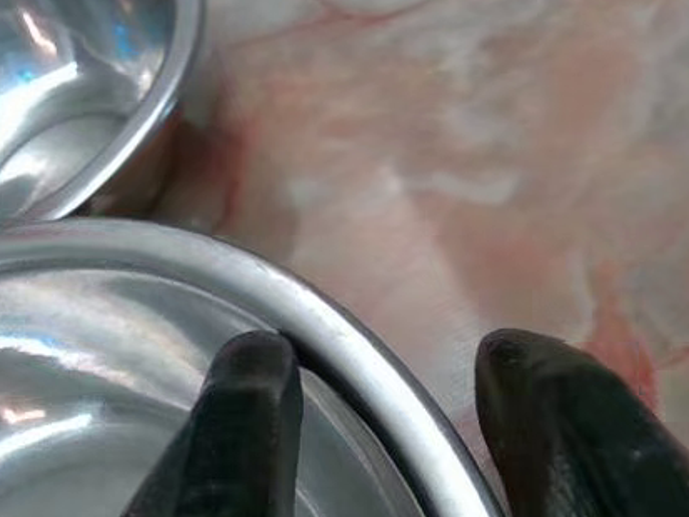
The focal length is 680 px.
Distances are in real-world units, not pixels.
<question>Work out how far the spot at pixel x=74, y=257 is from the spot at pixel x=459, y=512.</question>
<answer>About 8.2 cm, straight-line.</answer>
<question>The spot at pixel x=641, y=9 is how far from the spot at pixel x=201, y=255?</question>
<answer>Looks like 14.7 cm.</answer>
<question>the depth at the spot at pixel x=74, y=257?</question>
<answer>Roughly 12.1 cm.</answer>
